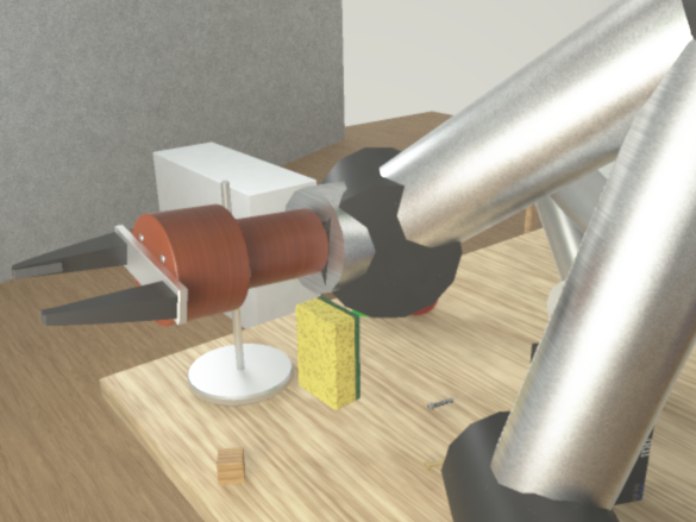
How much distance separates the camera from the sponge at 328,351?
I'd estimate 28 inches.
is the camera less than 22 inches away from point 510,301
nope
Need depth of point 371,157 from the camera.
Close to 23 inches.
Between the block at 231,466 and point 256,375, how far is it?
8 inches
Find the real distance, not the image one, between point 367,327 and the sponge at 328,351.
14 inches or so.
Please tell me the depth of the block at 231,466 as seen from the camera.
The camera is 30 inches from the block at 231,466.
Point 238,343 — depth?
Point 238,343 sits about 37 inches away.
